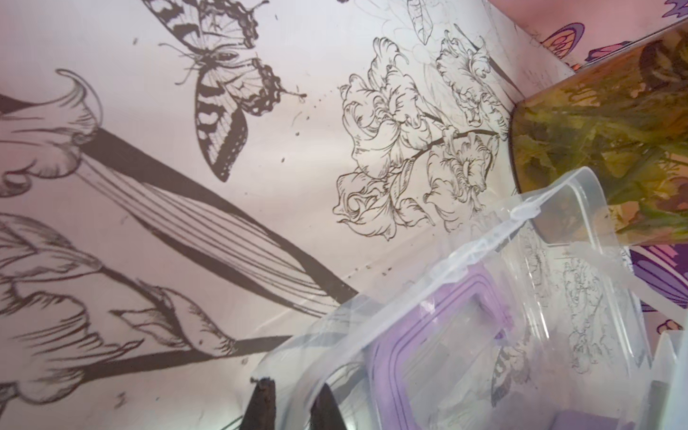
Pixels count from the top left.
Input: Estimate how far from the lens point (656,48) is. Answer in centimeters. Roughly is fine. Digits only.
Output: 26
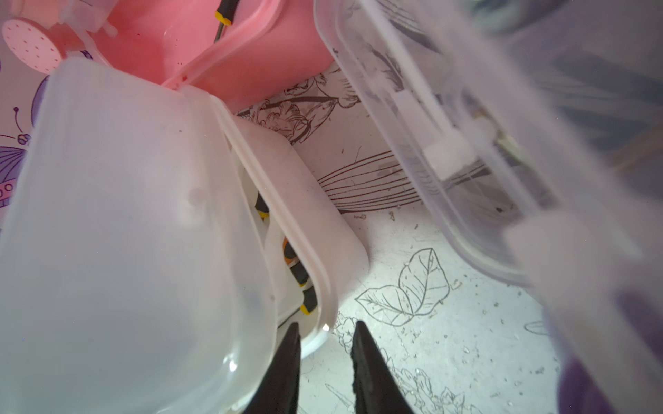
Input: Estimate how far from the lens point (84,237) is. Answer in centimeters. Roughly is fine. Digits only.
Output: 8
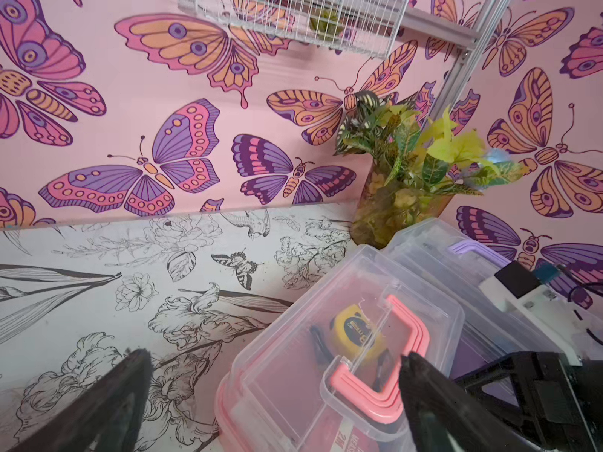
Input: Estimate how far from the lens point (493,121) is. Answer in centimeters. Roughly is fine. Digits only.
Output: 65
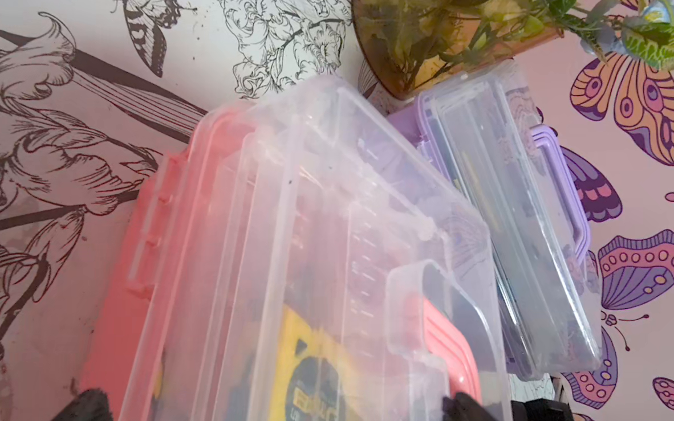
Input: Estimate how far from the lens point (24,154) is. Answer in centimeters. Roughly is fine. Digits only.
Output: 15
